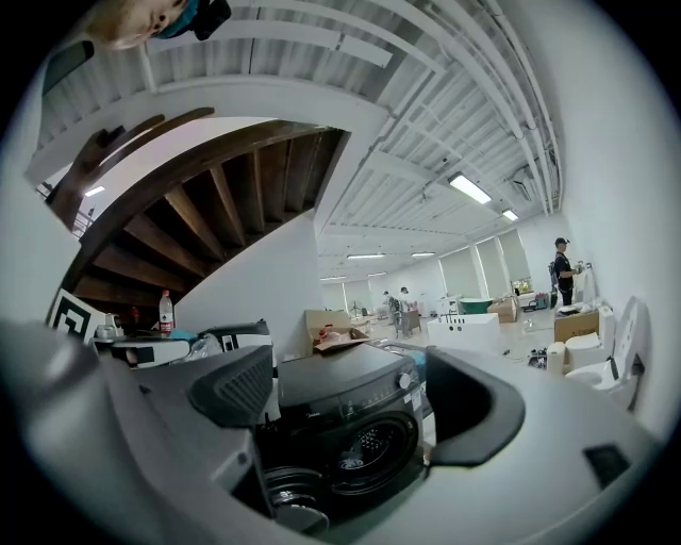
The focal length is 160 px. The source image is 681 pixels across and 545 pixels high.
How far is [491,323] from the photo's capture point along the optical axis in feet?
7.440

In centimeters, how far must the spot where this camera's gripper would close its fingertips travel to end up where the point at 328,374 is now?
68.9

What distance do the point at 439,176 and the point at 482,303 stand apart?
15.250 feet

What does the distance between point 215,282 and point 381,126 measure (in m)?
2.141

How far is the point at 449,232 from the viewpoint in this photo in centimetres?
414.5

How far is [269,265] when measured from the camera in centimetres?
178.1

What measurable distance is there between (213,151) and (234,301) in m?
1.450

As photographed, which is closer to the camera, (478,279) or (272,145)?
(272,145)

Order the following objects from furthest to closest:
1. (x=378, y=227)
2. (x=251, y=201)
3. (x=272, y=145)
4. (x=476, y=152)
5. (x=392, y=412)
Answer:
1. (x=378, y=227)
2. (x=476, y=152)
3. (x=251, y=201)
4. (x=272, y=145)
5. (x=392, y=412)

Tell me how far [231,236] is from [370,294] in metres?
4.801

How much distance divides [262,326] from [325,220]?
65.01 inches

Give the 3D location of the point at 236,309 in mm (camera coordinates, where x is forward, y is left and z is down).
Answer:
(1539, 1170, 405)

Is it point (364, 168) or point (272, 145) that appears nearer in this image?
point (272, 145)

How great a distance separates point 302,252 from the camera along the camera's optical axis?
2000 mm

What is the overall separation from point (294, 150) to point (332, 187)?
598mm

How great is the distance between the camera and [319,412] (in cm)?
44.0

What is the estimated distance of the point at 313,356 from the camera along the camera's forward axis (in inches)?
37.80

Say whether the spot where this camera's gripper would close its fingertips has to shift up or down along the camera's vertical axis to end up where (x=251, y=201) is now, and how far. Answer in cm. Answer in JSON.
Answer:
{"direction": "up", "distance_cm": 64.3}

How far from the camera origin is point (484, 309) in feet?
13.134

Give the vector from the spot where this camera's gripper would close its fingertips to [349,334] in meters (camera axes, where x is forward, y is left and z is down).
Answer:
(1.641, -0.067, 0.657)

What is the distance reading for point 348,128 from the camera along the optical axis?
0.939 metres

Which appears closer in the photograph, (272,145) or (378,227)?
(272,145)

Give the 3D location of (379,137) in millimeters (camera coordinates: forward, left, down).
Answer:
(1046, -278, -1068)

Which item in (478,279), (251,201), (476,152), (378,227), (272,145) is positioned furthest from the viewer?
(478,279)

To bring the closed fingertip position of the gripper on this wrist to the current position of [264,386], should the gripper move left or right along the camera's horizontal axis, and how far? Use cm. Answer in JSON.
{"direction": "left", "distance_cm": 3.7}

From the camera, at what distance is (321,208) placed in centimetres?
195.7

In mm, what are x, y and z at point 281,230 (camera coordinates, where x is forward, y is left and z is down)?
(1912, 790, -523)
